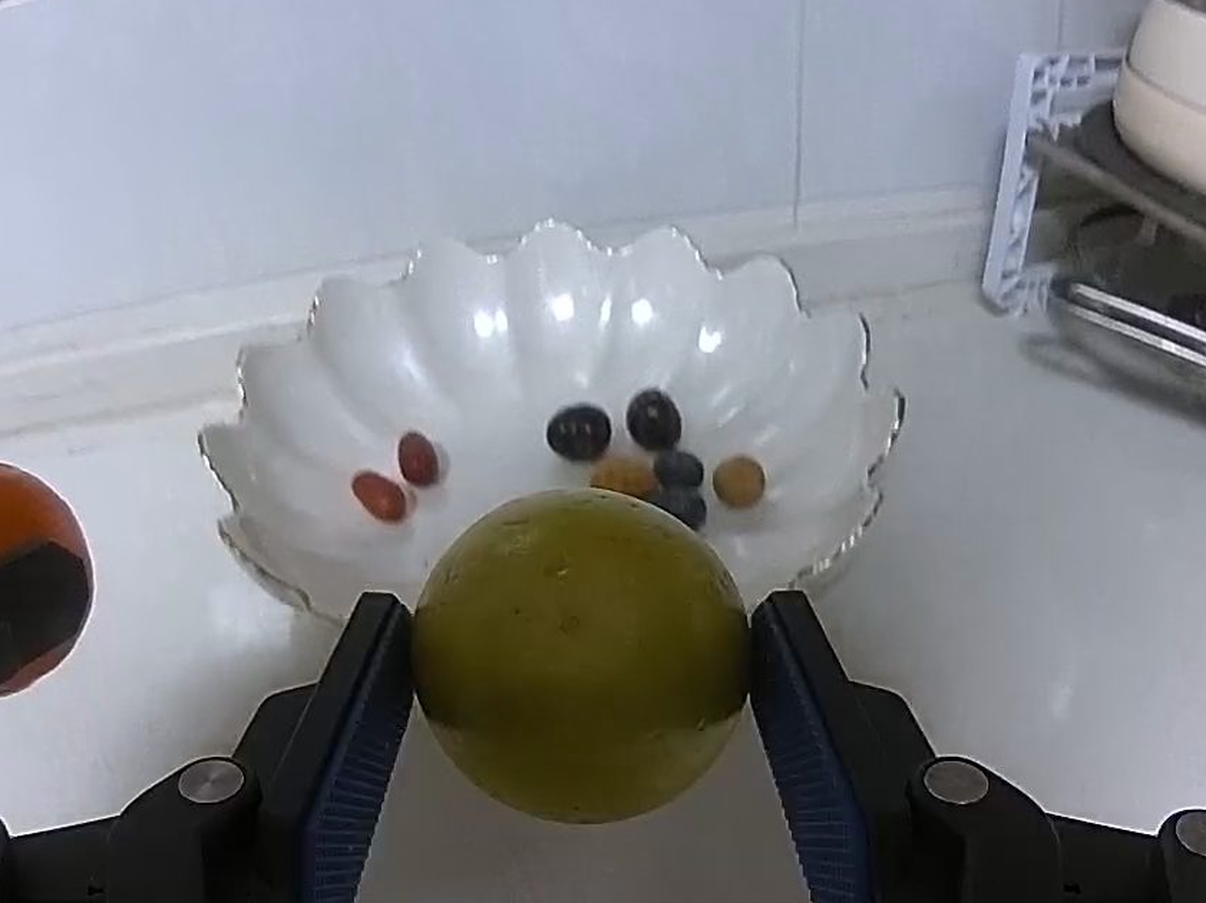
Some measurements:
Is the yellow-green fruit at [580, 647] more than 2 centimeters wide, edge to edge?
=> Yes.
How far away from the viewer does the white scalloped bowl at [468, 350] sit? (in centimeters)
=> Roughly 46.1 centimeters.
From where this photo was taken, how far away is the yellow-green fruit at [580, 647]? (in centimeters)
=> Roughly 10.3 centimeters.
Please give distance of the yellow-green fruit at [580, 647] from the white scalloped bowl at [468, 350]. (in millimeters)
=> Roughly 366 millimeters.
